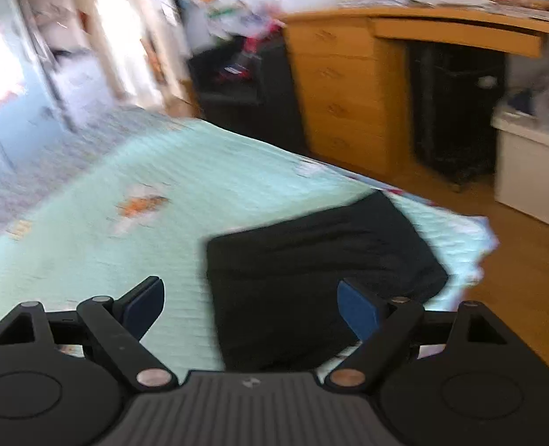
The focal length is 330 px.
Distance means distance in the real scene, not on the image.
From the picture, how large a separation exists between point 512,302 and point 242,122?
1358 millimetres

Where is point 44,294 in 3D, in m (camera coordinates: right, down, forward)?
(-0.400, 0.132, 0.466)

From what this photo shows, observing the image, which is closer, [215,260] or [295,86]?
[215,260]

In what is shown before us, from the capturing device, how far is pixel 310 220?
0.43 metres

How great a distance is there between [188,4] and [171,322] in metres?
2.60

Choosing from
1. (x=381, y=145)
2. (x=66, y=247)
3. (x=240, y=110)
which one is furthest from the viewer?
(x=240, y=110)

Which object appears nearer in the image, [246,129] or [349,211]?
[349,211]

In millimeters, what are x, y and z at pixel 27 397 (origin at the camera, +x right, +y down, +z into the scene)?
(-44, 33, 41)

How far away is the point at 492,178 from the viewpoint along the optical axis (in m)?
1.14

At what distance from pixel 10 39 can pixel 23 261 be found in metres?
2.01

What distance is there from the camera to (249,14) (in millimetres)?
1662

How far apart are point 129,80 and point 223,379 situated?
11.190 feet

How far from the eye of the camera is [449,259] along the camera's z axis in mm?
341

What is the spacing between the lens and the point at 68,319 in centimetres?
7.7

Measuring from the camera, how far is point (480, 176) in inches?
45.87

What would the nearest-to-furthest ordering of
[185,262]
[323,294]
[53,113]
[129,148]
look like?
[323,294], [185,262], [129,148], [53,113]

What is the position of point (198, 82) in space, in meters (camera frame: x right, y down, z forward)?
(-0.394, -0.740, 1.592)

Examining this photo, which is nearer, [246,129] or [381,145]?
[381,145]

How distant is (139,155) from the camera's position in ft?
2.66

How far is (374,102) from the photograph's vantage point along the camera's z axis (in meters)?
1.04

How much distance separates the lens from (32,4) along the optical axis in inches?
58.76

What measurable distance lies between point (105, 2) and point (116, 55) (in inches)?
21.60

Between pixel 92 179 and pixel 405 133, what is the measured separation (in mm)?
1120
